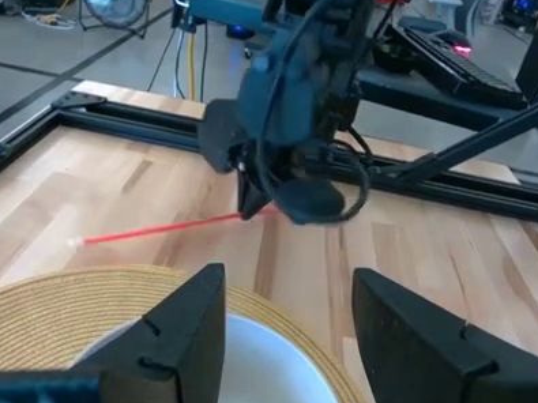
**What about the red straw at column 161, row 229, within 8 inches of the jaw tips?**
no

